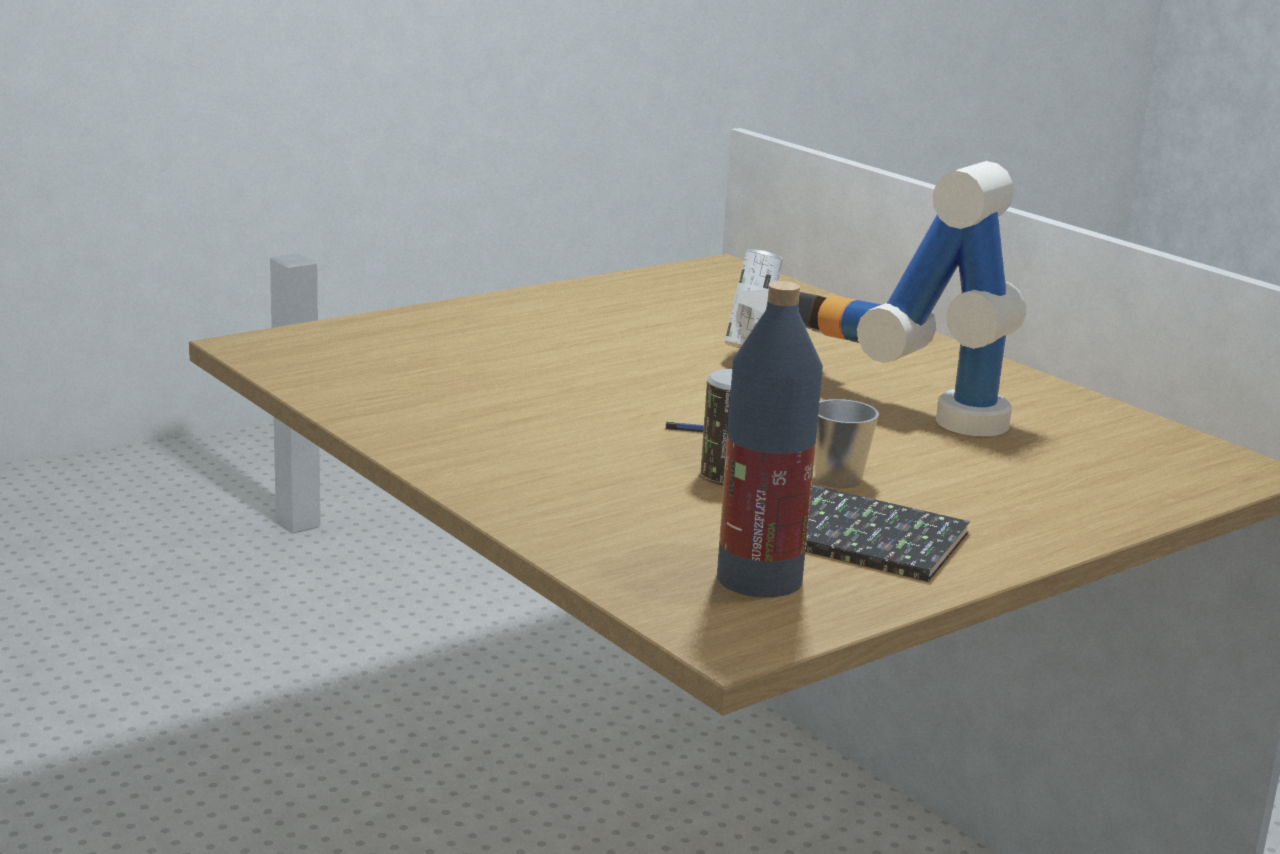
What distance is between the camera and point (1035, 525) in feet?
6.528

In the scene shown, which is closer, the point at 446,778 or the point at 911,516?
the point at 911,516

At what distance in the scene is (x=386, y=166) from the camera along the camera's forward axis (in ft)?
13.767

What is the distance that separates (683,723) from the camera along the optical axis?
10.019ft

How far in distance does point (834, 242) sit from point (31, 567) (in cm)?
173.5

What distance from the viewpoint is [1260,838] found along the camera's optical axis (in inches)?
92.49

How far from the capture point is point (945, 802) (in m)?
2.808

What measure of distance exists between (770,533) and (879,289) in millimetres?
1034

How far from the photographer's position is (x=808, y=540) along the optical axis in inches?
74.32

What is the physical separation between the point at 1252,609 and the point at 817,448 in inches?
25.93

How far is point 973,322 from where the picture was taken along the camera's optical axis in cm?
219.4

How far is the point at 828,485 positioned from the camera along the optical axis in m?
2.063

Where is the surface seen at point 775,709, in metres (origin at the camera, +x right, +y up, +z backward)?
(0.235, -0.490, -3.106)

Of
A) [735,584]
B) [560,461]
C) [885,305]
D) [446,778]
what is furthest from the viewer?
[446,778]

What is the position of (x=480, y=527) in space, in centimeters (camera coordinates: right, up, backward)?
(-17.0, -10.7, -190.7)

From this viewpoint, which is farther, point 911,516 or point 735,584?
point 911,516

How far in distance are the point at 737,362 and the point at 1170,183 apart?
4053 mm
